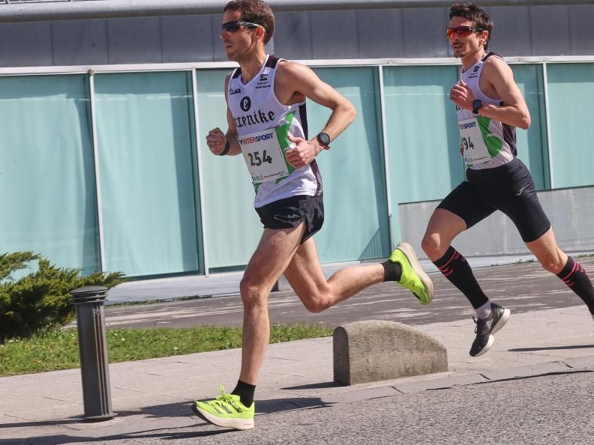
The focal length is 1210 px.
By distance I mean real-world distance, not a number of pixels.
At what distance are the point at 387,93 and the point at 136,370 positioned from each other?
11.6 m

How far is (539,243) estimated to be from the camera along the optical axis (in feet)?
24.1

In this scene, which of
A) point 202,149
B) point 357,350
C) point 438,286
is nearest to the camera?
point 357,350

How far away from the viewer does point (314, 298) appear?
21.7ft

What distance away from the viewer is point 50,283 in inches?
418

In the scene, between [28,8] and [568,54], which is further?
[568,54]

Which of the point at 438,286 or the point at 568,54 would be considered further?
the point at 568,54

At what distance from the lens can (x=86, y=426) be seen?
21.7 feet

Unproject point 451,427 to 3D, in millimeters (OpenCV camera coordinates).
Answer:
(765, 1013, 5964)

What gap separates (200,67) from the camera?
18.1 m

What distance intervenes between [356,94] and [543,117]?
353cm

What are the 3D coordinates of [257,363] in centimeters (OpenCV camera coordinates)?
(-20, 72, 617)

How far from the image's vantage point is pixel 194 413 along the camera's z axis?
6.16 metres

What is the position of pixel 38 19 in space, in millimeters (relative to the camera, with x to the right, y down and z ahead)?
(-3342, -2634, 15649)

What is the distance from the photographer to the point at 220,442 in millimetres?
5961

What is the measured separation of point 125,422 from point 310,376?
166cm

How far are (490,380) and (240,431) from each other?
1.92 m

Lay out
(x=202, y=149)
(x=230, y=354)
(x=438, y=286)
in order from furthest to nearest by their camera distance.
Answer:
(x=202, y=149) → (x=438, y=286) → (x=230, y=354)

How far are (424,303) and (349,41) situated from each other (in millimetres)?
12163

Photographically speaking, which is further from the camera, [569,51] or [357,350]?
[569,51]

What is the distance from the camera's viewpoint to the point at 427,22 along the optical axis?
19682mm

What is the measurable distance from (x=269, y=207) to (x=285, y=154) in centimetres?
30

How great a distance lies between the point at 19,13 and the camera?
15477 millimetres
